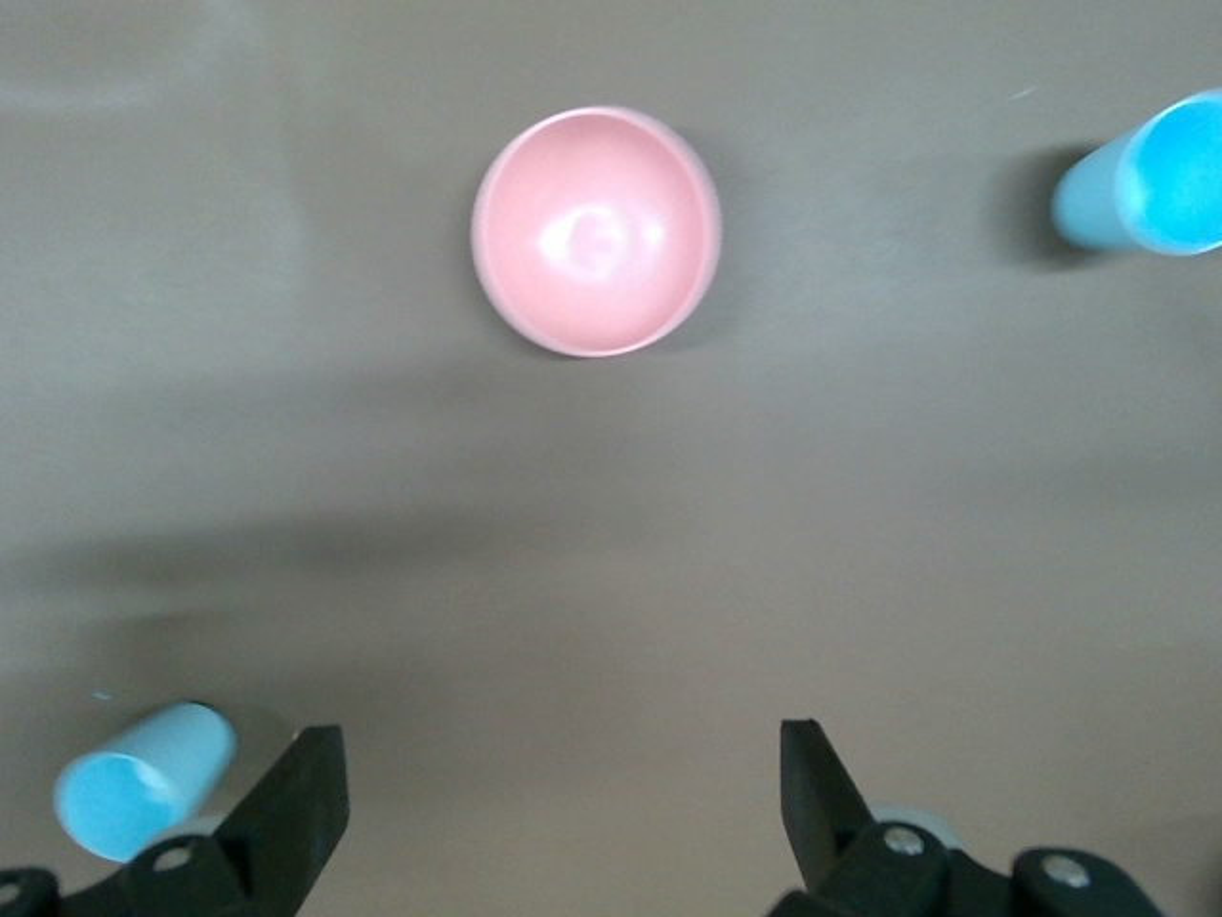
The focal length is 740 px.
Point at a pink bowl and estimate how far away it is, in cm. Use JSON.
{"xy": [596, 228], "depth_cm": 44.7}
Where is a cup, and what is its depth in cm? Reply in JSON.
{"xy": [149, 778], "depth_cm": 45.5}
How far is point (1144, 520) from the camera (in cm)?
48.5
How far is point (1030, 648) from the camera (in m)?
0.506
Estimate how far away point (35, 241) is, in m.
0.476
